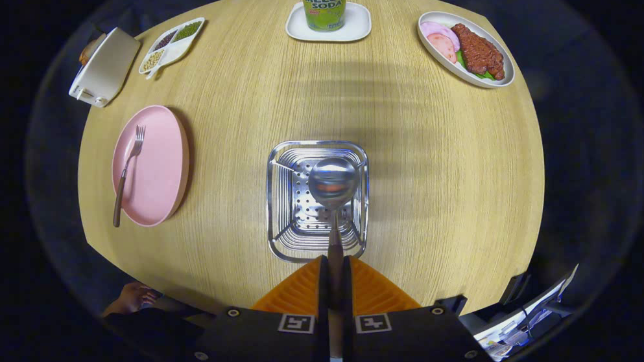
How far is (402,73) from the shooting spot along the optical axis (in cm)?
25.8

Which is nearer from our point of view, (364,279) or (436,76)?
(364,279)

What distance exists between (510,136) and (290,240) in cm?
39.1

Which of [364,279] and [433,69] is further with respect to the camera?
[433,69]

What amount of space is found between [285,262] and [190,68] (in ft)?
1.322

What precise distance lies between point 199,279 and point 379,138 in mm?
356

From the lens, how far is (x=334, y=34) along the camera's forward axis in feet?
0.853

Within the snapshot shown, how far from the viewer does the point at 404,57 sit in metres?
0.259

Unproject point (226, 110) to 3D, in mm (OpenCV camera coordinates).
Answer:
(-140, -115, 269)

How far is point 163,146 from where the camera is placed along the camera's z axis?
10.50 inches

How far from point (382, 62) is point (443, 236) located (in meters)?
0.299

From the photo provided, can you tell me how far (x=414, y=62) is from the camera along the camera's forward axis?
0.847 ft

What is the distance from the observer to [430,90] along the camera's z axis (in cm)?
25.5

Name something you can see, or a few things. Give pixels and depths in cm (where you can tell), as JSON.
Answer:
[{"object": "oval plate", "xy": [502, 80], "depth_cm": 22.2}, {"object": "pink plate", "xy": [159, 171], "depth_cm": 26.6}, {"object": "bench", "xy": [408, 145], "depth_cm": 25.2}, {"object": "small white tray", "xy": [298, 28], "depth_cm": 26.4}, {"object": "wire cutlery holder", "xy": [279, 203]}, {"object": "fork", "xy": [118, 203]}]

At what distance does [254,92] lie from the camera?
26.9 cm

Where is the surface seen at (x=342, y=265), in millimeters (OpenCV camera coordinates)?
(13, 63, 128)

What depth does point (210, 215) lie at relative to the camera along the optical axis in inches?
10.27
